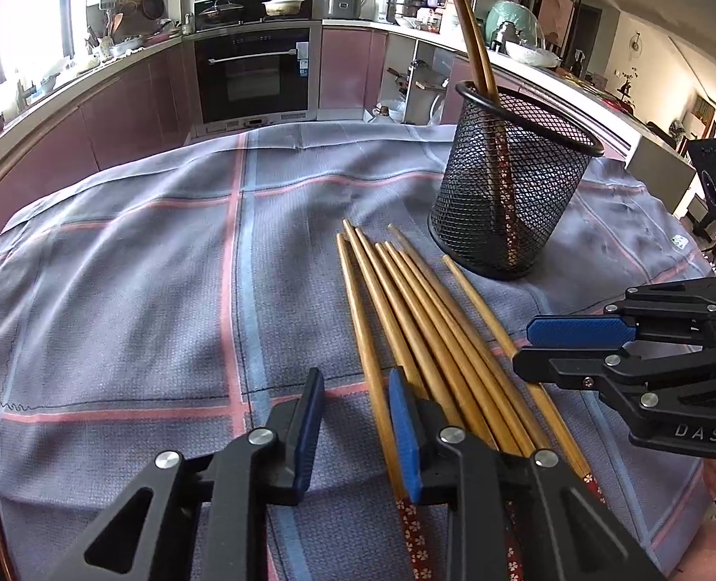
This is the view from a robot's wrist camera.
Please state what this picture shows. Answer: The picture shows wooden chopsticks lying on a blue-grey checked cloth beside a black mesh holder, with black and blue grippers in the foreground and a kitchen behind.
Find the depth of the loose chopsticks located at (419, 324). Measure in cm. Answer: 14.8 centimeters
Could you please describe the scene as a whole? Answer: A table covered with a blue-grey cloth with pink and light blue stripes holds several wooden chopsticks, and more stand in a black mesh cup. Black gripper jaws with blue pads reach in from the bottom and the right. In the background is a kitchen with a curved counter, purplish cabinets and a built-in oven.
What is the distance between the camera and the spot at pixel (494, 245)? Measure in cm. Answer: 16.5 centimeters
Which object lies further away from the lens, the spot at pixel (552, 414) or the spot at pixel (492, 239)? Answer: The spot at pixel (492, 239)
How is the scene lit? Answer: It is lit by daylight, with a very bright area at the upper left.
So is the spot at pixel (412, 100) further from the camera than 250 centimeters, would you say? (yes/no) Answer: No
